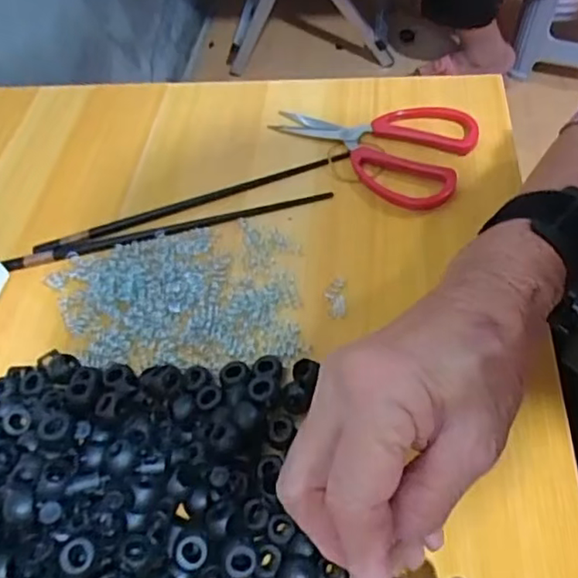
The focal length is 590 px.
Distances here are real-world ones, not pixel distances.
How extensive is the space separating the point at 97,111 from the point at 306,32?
3.167 feet

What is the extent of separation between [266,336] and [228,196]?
0.409ft

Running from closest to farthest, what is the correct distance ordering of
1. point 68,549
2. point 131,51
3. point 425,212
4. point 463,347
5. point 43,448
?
point 463,347 → point 68,549 → point 43,448 → point 425,212 → point 131,51

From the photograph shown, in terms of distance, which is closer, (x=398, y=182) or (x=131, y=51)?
(x=398, y=182)

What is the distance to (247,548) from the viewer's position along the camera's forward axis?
298mm

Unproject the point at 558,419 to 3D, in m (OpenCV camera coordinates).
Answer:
(0.148, 0.070, 0.320)

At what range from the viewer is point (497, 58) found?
1157 mm

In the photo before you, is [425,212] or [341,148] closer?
[425,212]

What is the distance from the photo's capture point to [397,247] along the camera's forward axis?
0.405 meters

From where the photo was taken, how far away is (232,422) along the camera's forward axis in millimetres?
330

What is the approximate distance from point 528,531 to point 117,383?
23.8 centimetres

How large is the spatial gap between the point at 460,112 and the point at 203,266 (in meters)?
0.235

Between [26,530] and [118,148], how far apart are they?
0.296 metres

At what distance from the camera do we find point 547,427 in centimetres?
32.0

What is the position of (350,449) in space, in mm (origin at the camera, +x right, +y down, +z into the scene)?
(24, 58, 230)

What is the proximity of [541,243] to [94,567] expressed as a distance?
25.0cm

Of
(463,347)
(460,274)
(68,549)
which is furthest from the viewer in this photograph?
(68,549)

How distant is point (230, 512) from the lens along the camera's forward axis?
1.013 feet

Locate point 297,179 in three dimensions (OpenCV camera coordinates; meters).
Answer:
(0.008, -0.086, 0.450)

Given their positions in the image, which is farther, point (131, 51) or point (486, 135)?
point (131, 51)

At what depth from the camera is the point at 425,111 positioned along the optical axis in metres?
0.461

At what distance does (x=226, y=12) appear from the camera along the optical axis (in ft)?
6.017

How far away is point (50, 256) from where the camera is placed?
44.2 cm
